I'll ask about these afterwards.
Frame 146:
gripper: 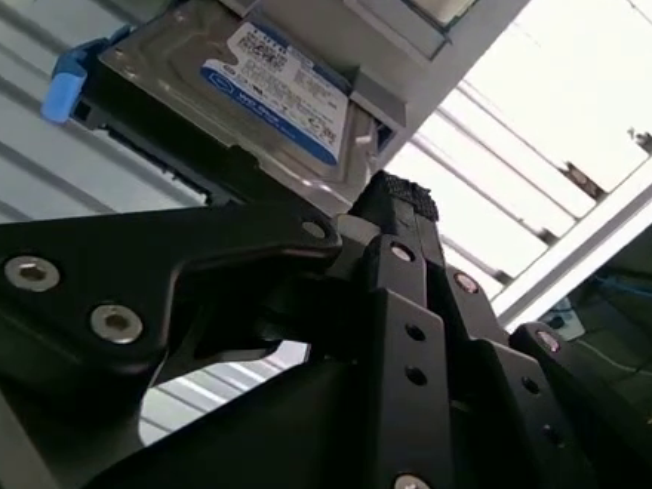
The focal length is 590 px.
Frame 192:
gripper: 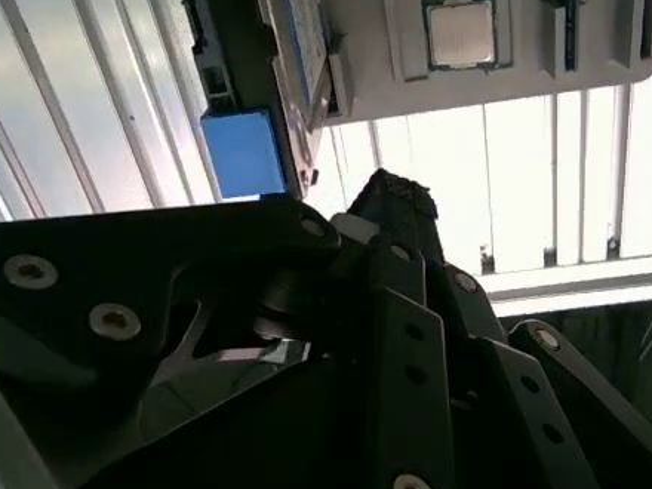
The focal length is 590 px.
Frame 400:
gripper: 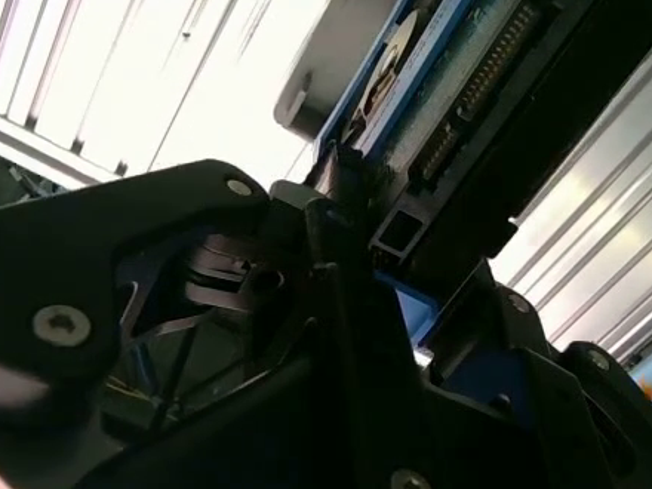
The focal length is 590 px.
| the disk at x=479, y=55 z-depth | 0.113 meters |
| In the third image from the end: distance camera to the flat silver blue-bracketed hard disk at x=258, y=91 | 0.224 meters |
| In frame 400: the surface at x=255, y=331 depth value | 0.107 meters |
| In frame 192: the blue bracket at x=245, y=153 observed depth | 0.177 meters |
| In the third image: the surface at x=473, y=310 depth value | 0.124 meters |
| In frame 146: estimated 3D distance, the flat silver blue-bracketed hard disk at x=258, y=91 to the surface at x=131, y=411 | 0.168 meters |
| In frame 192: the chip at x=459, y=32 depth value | 0.288 meters |
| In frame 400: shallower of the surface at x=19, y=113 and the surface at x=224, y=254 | The surface at x=224, y=254 |
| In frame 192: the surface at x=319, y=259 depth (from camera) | 0.109 meters |
